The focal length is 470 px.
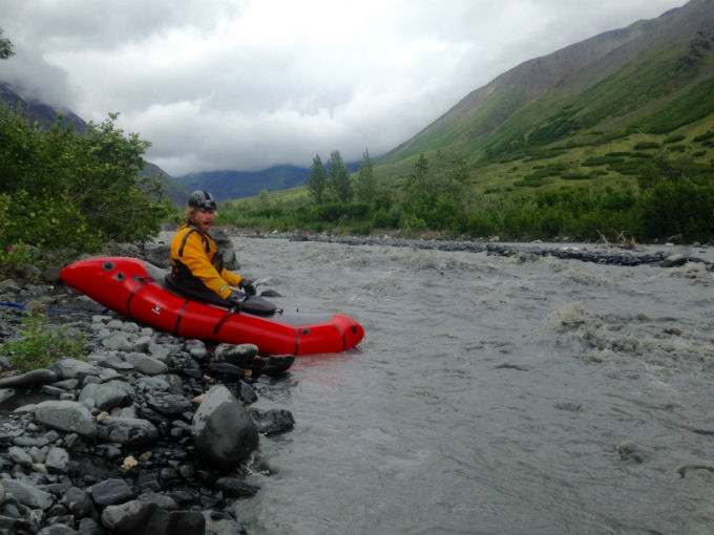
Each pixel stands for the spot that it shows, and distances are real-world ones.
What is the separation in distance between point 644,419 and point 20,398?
20.8ft

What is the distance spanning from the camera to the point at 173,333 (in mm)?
7559

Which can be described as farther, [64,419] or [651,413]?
[651,413]

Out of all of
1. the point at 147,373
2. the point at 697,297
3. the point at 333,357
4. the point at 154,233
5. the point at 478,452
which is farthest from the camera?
the point at 154,233

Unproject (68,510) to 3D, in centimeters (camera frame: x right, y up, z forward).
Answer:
(-186, -157, 303)

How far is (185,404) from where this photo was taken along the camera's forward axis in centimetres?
475

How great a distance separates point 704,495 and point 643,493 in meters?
0.45

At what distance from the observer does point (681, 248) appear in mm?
19719

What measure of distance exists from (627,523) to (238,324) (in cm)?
575

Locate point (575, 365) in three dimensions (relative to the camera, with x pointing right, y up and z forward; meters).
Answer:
(3.35, -1.50, 7.19)

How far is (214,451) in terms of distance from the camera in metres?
4.01

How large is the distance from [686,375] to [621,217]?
19918 millimetres

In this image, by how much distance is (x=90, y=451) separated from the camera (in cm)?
378

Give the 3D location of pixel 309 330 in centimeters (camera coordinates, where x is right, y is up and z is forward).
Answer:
(-82, -109, 805)

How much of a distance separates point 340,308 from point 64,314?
5.99 metres

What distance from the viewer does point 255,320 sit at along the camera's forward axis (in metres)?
7.69

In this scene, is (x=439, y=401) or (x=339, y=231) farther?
(x=339, y=231)

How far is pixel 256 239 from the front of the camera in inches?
1572

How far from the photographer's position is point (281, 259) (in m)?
23.0

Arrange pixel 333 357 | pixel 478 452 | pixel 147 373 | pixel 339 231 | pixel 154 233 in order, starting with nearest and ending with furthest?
pixel 478 452
pixel 147 373
pixel 333 357
pixel 154 233
pixel 339 231

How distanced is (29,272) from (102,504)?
8162 millimetres

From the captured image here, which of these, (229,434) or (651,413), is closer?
(229,434)

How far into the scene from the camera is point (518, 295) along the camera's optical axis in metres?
12.6
